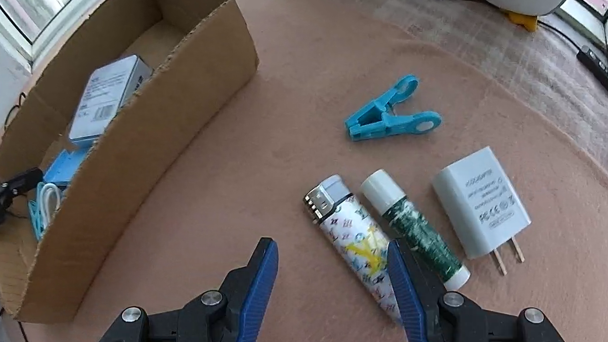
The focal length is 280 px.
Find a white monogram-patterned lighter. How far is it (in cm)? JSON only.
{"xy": [346, 222], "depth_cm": 13.2}
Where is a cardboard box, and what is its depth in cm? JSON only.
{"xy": [184, 23], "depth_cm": 19.0}
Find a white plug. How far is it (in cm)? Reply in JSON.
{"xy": [480, 202], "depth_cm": 11.9}
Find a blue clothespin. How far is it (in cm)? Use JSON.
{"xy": [374, 121], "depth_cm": 15.6}
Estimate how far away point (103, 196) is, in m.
0.11
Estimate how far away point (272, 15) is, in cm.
20.6
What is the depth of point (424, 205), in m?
0.14
